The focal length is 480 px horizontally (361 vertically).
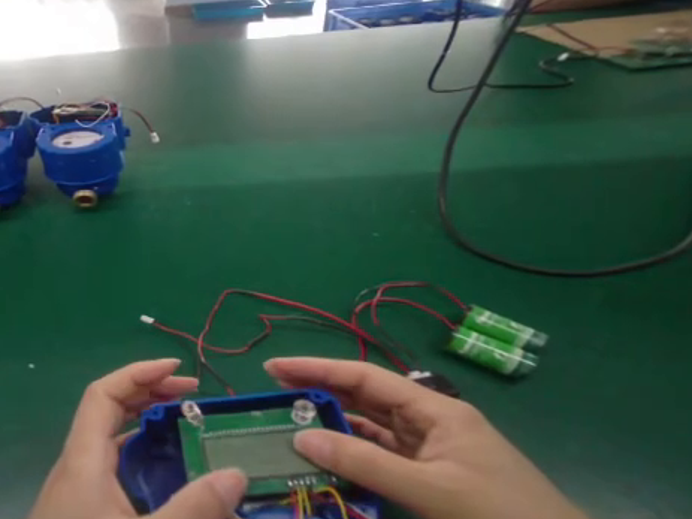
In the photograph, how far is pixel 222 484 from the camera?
8.09 inches

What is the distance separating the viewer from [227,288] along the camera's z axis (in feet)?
1.358

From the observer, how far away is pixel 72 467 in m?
0.185

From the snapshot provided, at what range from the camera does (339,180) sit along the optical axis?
57.9cm

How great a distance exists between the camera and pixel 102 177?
45.6 centimetres

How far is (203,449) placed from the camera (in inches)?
8.89

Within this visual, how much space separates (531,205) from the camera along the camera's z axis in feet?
1.878

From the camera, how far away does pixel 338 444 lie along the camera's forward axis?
228 millimetres
